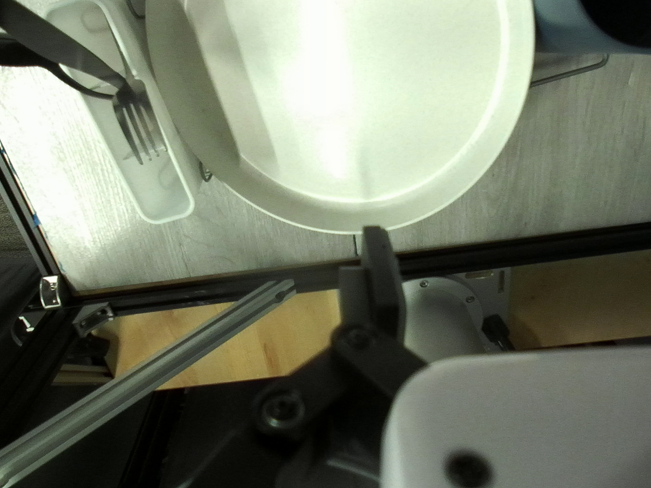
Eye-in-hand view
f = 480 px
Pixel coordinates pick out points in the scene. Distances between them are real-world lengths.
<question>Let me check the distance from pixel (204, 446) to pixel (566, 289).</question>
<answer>About 662 mm.</answer>
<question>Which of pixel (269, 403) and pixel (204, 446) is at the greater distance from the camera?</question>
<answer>Pixel (204, 446).</answer>
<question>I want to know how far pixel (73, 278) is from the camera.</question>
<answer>About 519 mm.</answer>
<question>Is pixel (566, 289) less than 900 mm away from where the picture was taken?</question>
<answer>Yep.</answer>
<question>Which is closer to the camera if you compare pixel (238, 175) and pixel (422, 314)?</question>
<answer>Pixel (238, 175).</answer>
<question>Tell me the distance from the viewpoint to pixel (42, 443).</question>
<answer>About 368 mm.</answer>
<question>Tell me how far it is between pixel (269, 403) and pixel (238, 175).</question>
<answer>About 308 mm.</answer>
